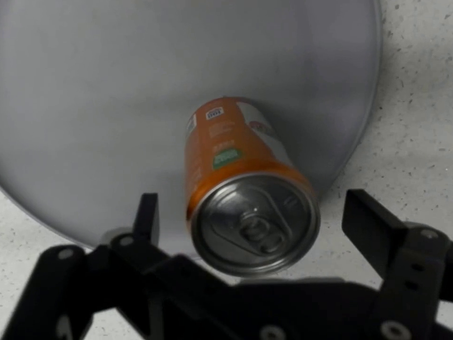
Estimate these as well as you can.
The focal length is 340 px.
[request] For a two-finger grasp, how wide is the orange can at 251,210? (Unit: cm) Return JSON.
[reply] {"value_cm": 4.6}
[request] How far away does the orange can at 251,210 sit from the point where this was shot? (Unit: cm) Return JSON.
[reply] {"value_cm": 14.1}
